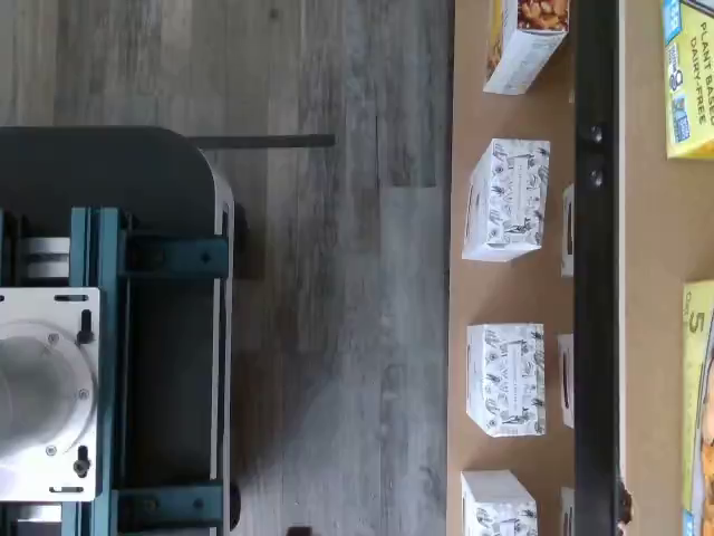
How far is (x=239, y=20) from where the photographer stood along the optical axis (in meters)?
0.739

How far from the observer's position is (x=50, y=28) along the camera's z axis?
753 millimetres

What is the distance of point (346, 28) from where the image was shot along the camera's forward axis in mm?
733

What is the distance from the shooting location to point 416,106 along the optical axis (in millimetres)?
726

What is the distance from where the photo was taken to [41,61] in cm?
75.1

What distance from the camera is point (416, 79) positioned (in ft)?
2.386

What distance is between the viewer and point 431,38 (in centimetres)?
72.8
